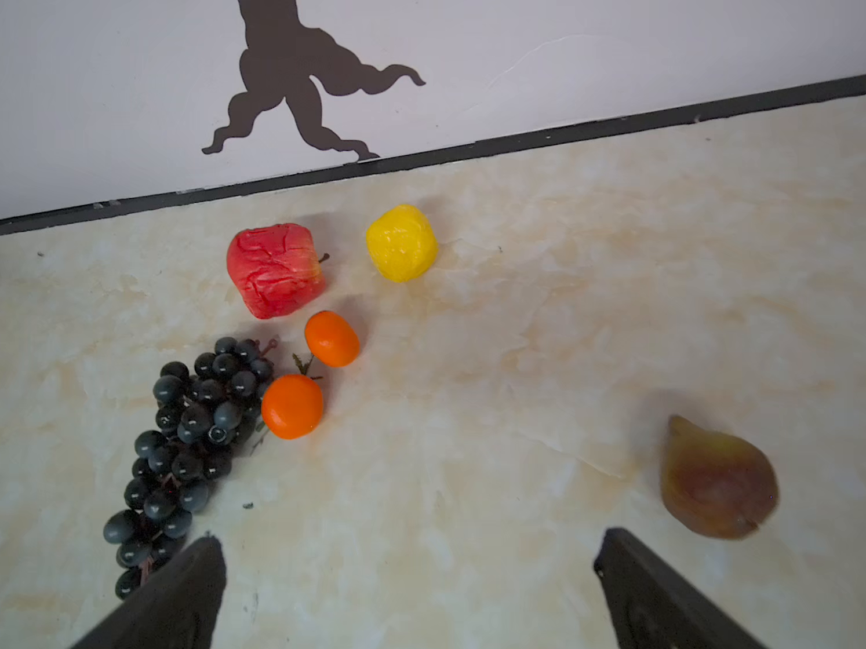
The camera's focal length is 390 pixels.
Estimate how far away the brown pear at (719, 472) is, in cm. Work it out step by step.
Physical size: about 4.9 cm
Edge pixels: (697, 533), (733, 435)
Apparent size = sqrt((733 - 697)^2 + (533 - 435)^2) = 104 px
Distance = focal length * physical size / apparent size = 390 * 4.9 / 104 = 18.4 cm
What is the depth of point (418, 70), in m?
0.354
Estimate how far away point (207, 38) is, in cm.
34.2
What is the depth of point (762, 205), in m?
0.287
